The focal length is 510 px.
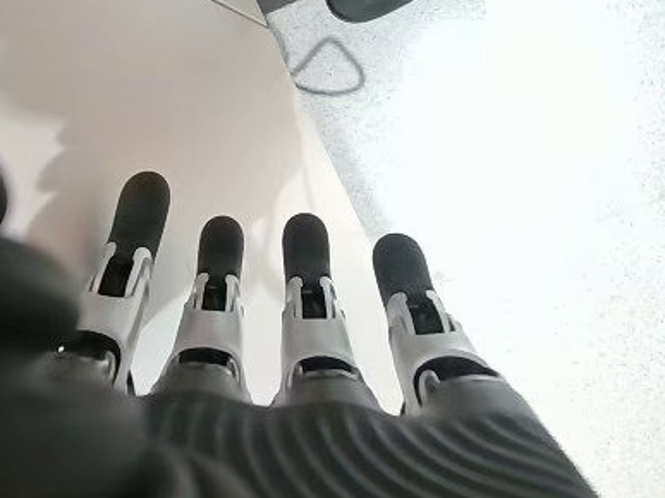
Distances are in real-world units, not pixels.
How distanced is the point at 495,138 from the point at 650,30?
0.14 metres

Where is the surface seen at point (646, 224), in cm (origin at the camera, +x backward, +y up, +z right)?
(-55.5, 2.4, 28.8)

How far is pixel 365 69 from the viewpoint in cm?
52.8

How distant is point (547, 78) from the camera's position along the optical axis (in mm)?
524

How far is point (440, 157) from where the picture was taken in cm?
54.9

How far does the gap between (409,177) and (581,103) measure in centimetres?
16.0

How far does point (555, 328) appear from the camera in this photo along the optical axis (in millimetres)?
590

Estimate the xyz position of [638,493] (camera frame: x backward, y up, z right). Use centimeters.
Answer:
(-62.6, -26.1, 31.8)

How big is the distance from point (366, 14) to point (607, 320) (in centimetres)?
38.6

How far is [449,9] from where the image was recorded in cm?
51.0

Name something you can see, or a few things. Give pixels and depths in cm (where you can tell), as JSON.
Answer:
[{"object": "white panel", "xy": [97, 69]}, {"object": "pale speckled floor", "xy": [610, 172], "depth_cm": 54.4}]

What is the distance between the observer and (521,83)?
52.6 cm

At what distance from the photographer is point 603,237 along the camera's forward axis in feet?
1.84

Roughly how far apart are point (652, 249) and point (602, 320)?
3.19 inches

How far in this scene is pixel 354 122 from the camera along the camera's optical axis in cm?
54.3
